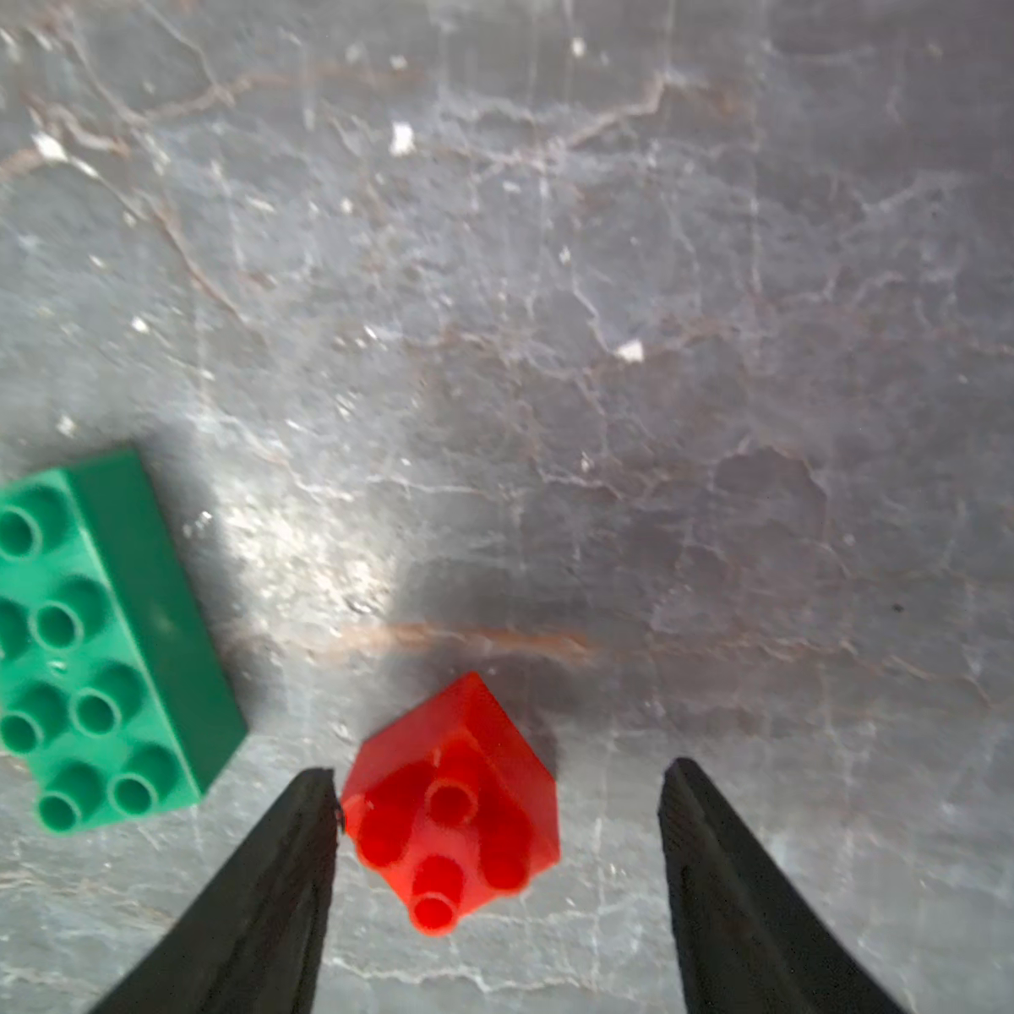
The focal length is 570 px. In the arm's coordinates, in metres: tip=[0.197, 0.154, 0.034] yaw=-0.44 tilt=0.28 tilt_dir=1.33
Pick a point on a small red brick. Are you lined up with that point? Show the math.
Small red brick: at (454, 808)
Spot straight below the gripper: (499, 785)
Error right in the image: about -0.009 m
Error up in the image: about -0.003 m
Image right, in the arm's axes = (cos(yaw), sin(yaw)) = (cos(-0.44), sin(-0.44)) = (0.905, -0.426)
Image up, in the arm's axes = (-sin(yaw), cos(yaw)) = (0.426, 0.905)
Move = error right * image right + error up * image up = -0.009 * (0.905, -0.426) + (-0.003) * (0.426, 0.905) = (-0.009, 0.001) m
Target = tip + move = (0.197, 0.154) + (-0.009, 0.001) = (0.188, 0.155) m
Distance to move = sqrt((-0.009)^2 + 0.001^2) = 0.009 m
Lined up (within 0.02 m)? 0.009 < 0.02, so yes
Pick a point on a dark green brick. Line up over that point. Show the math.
Dark green brick: at (80, 641)
Spot straight below the gripper: (499, 785)
Error right in the image: about -0.073 m
Error up in the image: about 0.025 m
Image right, in the arm's axes = (cos(yaw), sin(yaw)) = (cos(-0.44), sin(-0.44)) = (0.905, -0.426)
Image up, in the arm's axes = (-sin(yaw), cos(yaw)) = (0.426, 0.905)
Move = error right * image right + error up * image up = -0.073 * (0.905, -0.426) + 0.025 * (0.426, 0.905) = (-0.055, 0.054) m
Target = tip + move = (0.197, 0.154) + (-0.055, 0.054) = (0.142, 0.208) m
Distance to move = sqrt((-0.055)^2 + 0.054^2) = 0.077 m
Lined up to begin with (within 0.02 m)? 0.077 >= 0.02, so no
